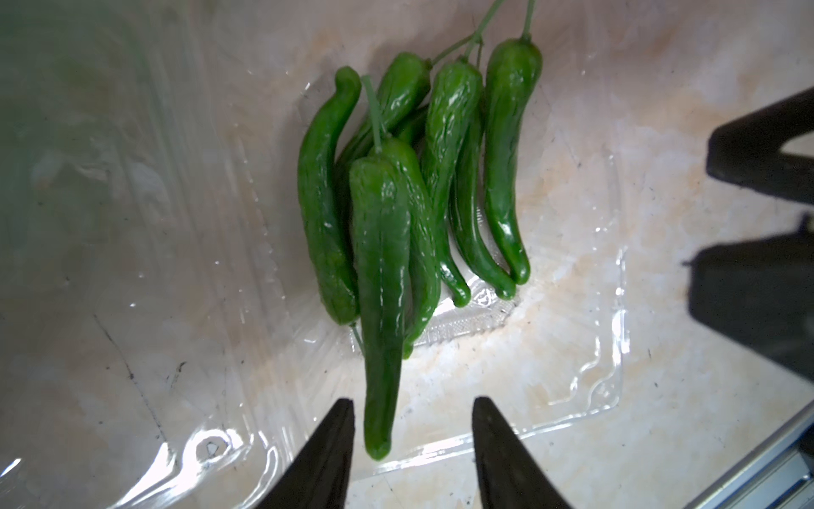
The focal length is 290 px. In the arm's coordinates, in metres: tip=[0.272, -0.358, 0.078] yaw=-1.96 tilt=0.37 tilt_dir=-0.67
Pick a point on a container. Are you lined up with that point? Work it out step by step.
Container: pixel (179, 361)
Where the gripper would land: (405, 386)
Gap right in the image ~ -0.115 m
Gap up in the image ~ -0.009 m (measured in the arm's xy plane; from this camera angle, the point appears above the landing spot)
Image right, in the arm's axes = (cos(yaw), sin(yaw)) = (cos(-1.96), sin(-1.96)) = (-0.379, -0.925)
Image up, in the arm's axes = (-sin(yaw), cos(yaw)) = (0.925, -0.379)
Move = gap right * image right + gap up * image up = -0.115 * (-0.379, -0.925) + (-0.009) * (0.925, -0.379) = (0.035, 0.110) m
Goal = tip + move = (0.272, -0.358) + (0.035, 0.110) = (0.307, -0.248) m
Length of the move = sqrt(0.035**2 + 0.110**2) = 0.115 m
Lined up (within 0.02 m)? 0.115 >= 0.02, so no
